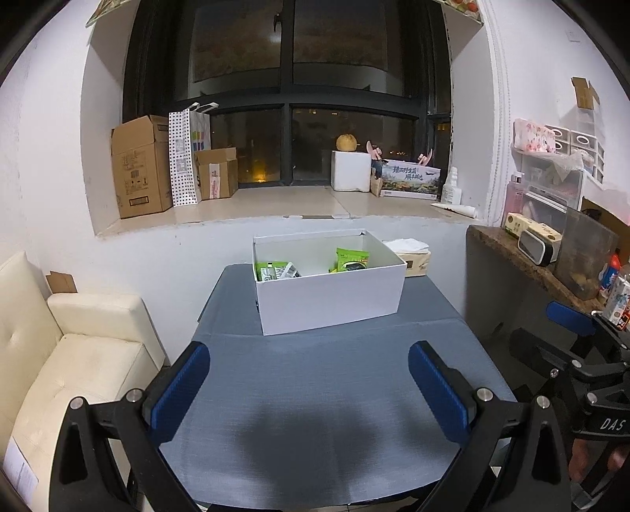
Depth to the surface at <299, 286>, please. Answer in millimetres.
The range from the camera to the surface at <299, 286> is 396 mm.
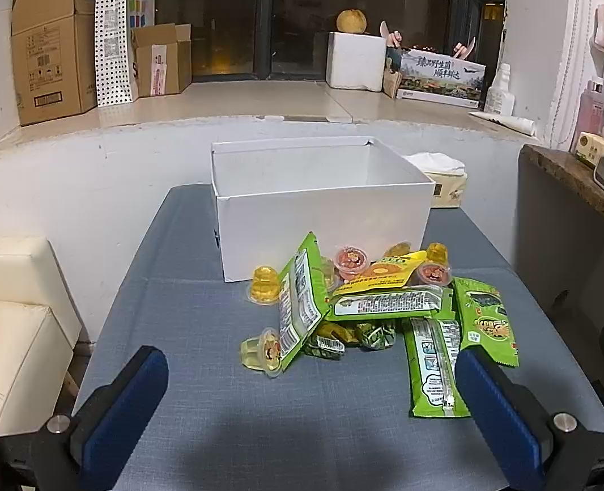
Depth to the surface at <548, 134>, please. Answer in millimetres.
The range from the camera to the surface at <548, 134> is 722 mm.
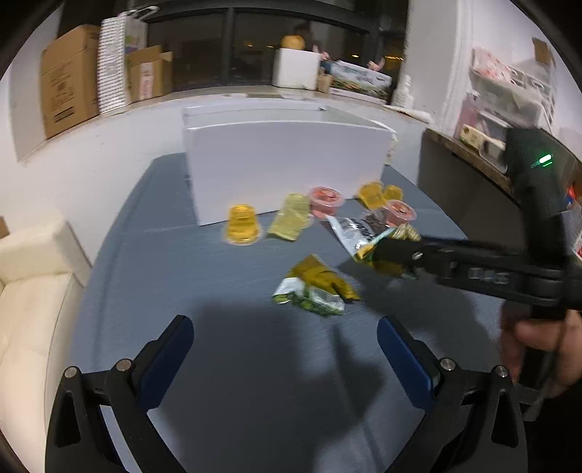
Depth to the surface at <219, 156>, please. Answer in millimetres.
The range from the camera to the surface at <219, 156> is 206 mm.
